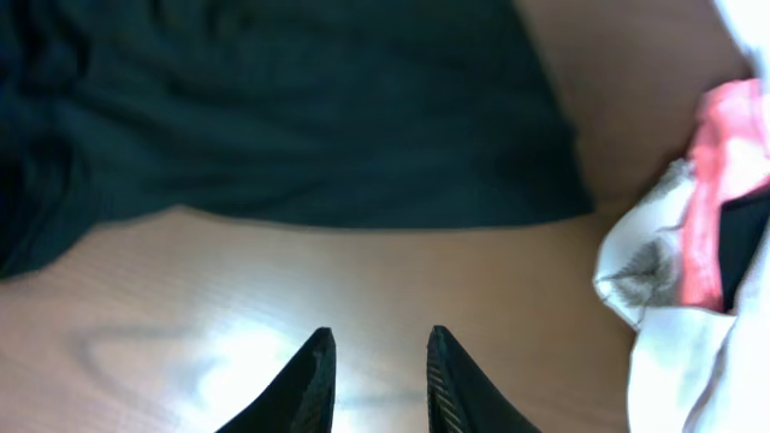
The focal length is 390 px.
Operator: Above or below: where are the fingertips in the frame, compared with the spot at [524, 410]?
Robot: Above
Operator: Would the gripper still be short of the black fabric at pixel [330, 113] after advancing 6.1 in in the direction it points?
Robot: Yes
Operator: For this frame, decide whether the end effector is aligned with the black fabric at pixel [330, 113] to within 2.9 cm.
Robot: No
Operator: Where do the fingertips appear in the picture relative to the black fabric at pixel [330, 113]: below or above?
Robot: Below
